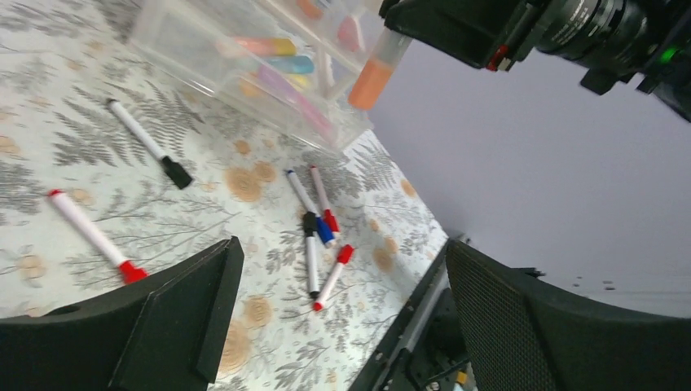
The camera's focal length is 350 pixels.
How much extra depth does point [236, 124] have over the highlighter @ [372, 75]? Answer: Around 0.149 m.
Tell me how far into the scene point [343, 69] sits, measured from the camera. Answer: Around 0.439 m.
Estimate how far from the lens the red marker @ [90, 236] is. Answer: Around 0.254 m.
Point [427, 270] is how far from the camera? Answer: Around 0.568 m.
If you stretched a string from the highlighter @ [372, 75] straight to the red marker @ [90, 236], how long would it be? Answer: Around 0.248 m.
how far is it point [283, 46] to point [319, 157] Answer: Around 0.167 m.
